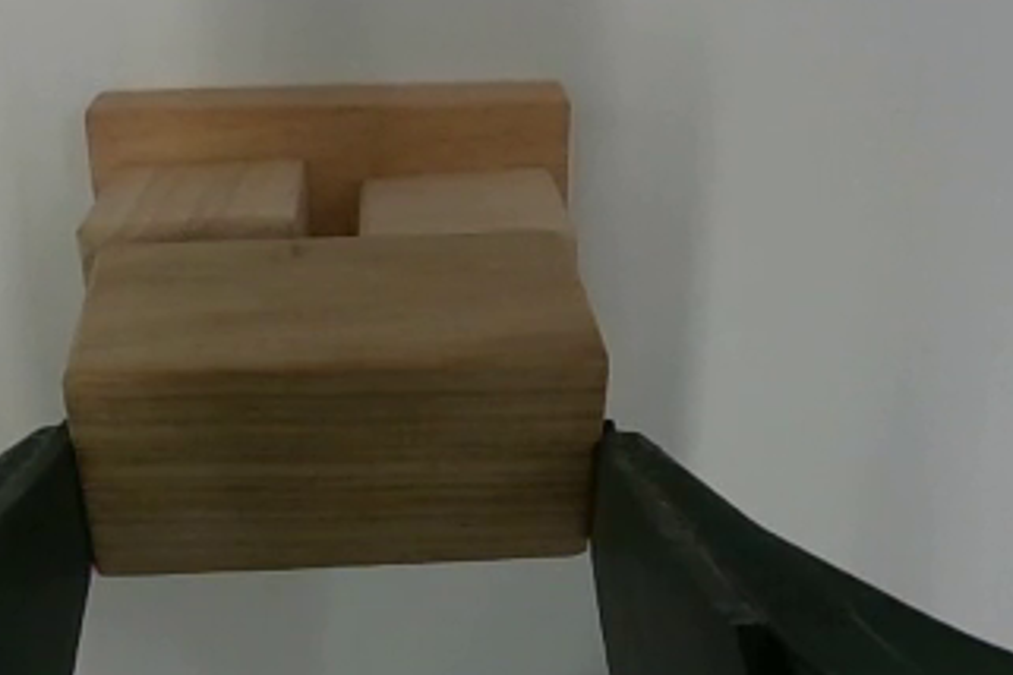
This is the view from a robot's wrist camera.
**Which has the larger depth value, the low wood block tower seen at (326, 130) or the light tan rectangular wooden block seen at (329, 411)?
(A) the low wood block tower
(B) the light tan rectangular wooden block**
(A)

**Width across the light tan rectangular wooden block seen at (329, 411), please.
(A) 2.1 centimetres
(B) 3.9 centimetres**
(B)

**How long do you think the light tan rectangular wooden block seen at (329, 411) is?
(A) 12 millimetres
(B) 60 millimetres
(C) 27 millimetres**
(B)

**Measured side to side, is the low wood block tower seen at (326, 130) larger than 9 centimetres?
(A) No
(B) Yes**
(A)

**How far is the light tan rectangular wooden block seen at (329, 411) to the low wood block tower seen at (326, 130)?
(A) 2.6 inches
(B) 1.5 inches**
(A)

